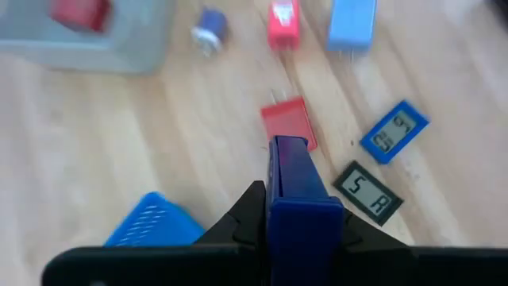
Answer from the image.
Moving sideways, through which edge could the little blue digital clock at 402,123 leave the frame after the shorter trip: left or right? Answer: Right.
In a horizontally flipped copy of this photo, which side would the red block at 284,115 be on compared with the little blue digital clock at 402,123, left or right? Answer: Right.
